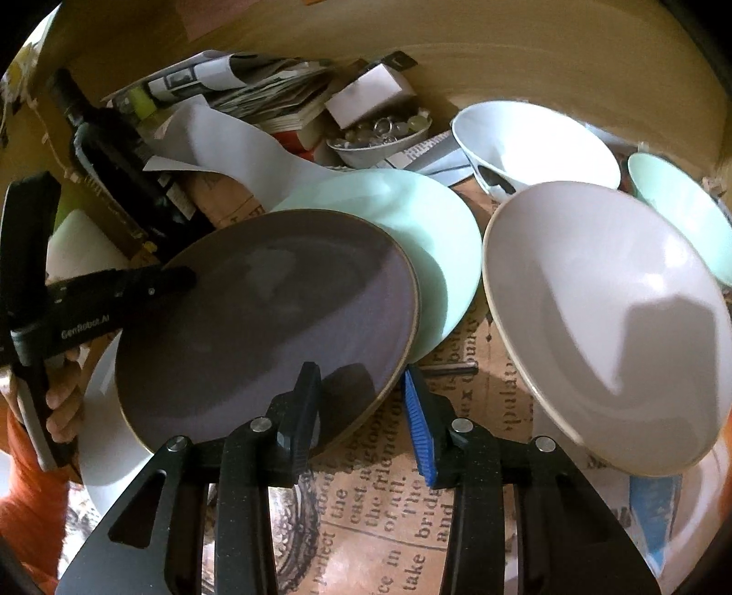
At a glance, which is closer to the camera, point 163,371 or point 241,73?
point 163,371

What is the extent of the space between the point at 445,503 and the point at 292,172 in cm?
27.5

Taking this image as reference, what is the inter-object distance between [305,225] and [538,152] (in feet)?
0.733

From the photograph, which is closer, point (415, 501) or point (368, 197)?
point (415, 501)

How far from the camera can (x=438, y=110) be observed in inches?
9.86

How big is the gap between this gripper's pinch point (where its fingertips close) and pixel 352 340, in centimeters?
2.3

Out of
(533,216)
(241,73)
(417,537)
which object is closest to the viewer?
(417,537)

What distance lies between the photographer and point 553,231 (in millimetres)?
126

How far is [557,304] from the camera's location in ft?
0.444

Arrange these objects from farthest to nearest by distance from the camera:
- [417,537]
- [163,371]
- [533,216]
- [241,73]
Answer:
1. [241,73]
2. [163,371]
3. [533,216]
4. [417,537]

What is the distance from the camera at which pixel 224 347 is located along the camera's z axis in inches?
6.38

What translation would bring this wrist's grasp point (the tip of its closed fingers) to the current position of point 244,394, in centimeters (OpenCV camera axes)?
(-6.2, 1.2, 0.7)

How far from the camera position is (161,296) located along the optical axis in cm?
17.0

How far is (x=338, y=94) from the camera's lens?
0.206 metres

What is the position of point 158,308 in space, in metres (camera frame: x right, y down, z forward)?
(-0.144, 0.004, 0.167)

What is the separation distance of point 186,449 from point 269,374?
0.264 feet

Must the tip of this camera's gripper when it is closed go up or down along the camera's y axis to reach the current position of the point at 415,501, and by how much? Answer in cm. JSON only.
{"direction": "down", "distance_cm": 5.1}

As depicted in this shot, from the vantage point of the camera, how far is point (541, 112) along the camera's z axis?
17.8 cm

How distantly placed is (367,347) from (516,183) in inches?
5.37

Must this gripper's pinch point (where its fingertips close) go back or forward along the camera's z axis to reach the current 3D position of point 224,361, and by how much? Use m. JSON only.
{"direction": "forward", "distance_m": 0.026}

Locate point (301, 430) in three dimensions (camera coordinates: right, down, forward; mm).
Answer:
(-17, 38, 77)

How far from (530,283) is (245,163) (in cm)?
23.6

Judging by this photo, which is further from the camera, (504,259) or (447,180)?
(447,180)

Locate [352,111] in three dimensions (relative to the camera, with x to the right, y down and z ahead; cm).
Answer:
(-0.6, -17.6, 21.6)

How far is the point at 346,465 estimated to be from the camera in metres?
0.118

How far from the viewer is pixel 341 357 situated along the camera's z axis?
0.138 m

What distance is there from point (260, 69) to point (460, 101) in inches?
8.35
